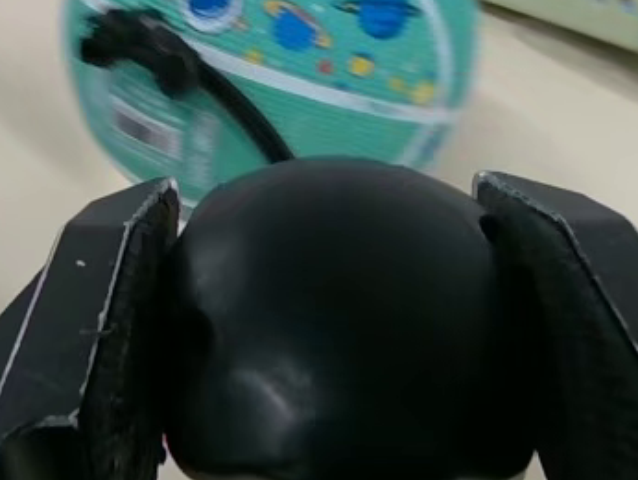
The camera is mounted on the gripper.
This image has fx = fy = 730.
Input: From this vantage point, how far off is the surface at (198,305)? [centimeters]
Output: Around 8 cm.
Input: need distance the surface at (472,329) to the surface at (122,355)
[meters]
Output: Roughly 0.03 m.
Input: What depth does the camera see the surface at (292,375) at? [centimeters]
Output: Maybe 7 cm.
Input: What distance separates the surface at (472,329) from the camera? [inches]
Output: 3 in.
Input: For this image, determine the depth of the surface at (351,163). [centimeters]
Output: The camera is 9 cm from the surface at (351,163).
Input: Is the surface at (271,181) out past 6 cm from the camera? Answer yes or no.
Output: Yes.
